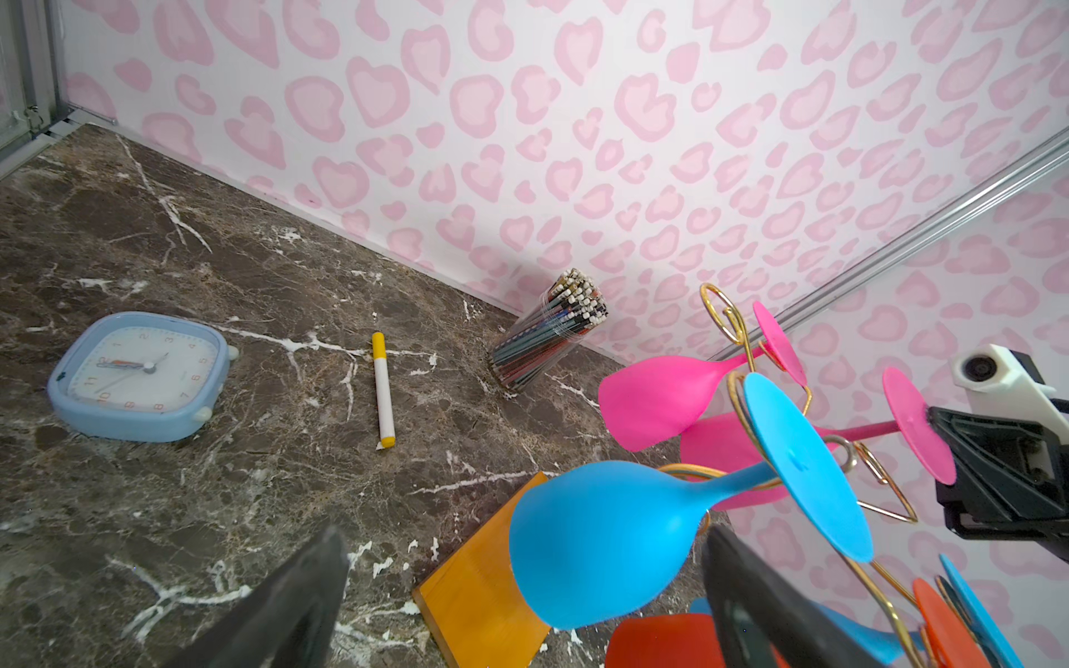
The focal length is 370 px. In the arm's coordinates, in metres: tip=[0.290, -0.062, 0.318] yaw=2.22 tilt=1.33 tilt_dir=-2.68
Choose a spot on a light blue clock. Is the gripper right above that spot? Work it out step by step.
Light blue clock: pixel (138, 376)
Where the gripper would land: below the image
Error right in the image ≈ -0.162 m
Error up in the image ≈ 0.158 m
Image right, in the arm's axes = (cos(yaw), sin(yaw)) = (cos(2.22), sin(2.22)) = (-0.605, 0.797)
Image up, in the arm's axes = (-sin(yaw), cos(yaw)) = (-0.797, -0.605)
Move = error right × image right + error up × image up = -0.162 × (-0.605, 0.797) + 0.158 × (-0.797, -0.605) = (-0.028, -0.225) m
New position = tip + move = (0.290, -0.062) + (-0.028, -0.225) = (0.262, -0.287) m
Length of the move = √((-0.028)² + (-0.225)²) = 0.227 m
Lined up (within 0.02 m)? 0.227 ≥ 0.02, so no
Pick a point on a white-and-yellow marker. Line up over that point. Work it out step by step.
White-and-yellow marker: pixel (382, 387)
Where the gripper would land: below the image
Error right in the image ≈ 0.020 m
Error up in the image ≈ 0.245 m
Image right, in the arm's axes = (cos(yaw), sin(yaw)) = (cos(2.22), sin(2.22)) = (-0.605, 0.797)
Image up, in the arm's axes = (-sin(yaw), cos(yaw)) = (-0.797, -0.605)
Move = error right × image right + error up × image up = 0.020 × (-0.605, 0.797) + 0.245 × (-0.797, -0.605) = (-0.207, -0.132) m
New position = tip + move = (0.290, -0.062) + (-0.207, -0.132) = (0.083, -0.194) m
Length of the move = √((-0.207)² + (-0.132)²) = 0.246 m
Lined up before moving (within 0.02 m)? 0.246 ≥ 0.02, so no
